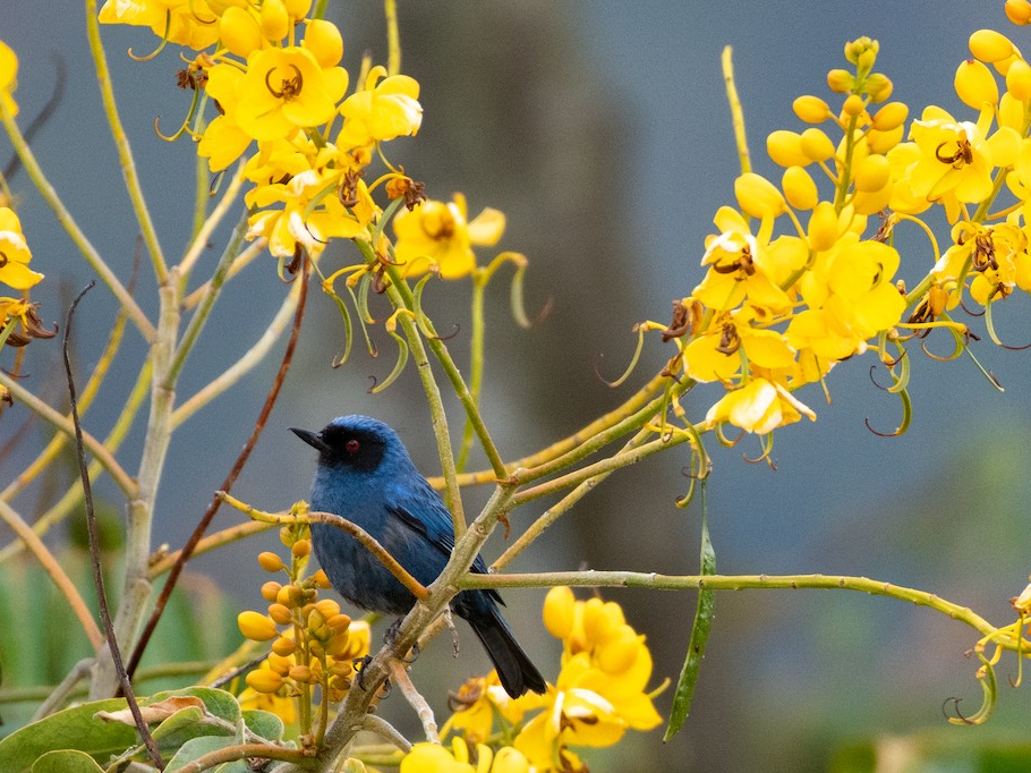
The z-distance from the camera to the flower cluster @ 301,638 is 0.79 m.
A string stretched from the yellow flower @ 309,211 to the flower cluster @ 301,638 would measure 0.17 m.
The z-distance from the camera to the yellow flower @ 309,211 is 0.69 m.
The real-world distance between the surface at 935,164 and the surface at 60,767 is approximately 0.37 m.
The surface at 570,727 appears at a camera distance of 0.74 m.
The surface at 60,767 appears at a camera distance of 0.80 m.
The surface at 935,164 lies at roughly 0.71 m from the camera.
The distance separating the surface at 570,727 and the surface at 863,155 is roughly 0.21 m.
